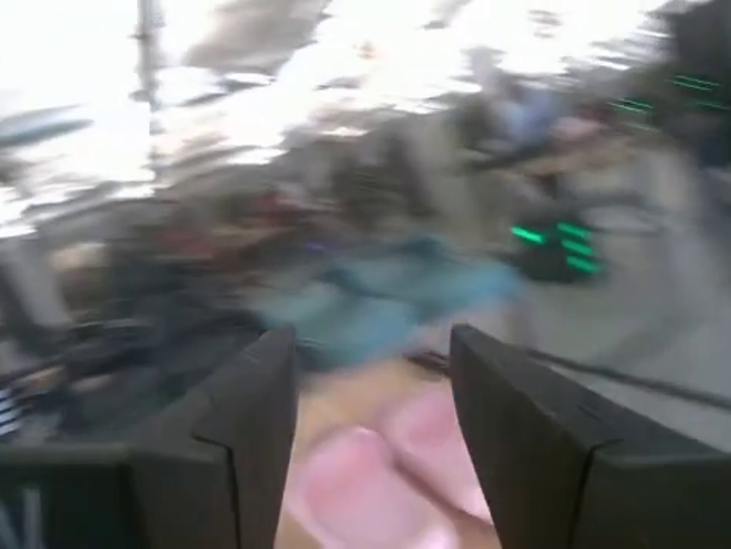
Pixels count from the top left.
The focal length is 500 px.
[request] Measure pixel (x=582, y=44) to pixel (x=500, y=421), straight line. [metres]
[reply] The distance is about 4.015 m.
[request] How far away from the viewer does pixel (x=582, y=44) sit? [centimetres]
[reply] I'd say 347.2 cm.
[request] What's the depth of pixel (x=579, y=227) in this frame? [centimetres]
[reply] About 349.2 cm.
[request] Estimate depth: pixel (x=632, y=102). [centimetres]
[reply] Depth: 349.5 cm.
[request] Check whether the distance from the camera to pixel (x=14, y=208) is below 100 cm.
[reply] No.
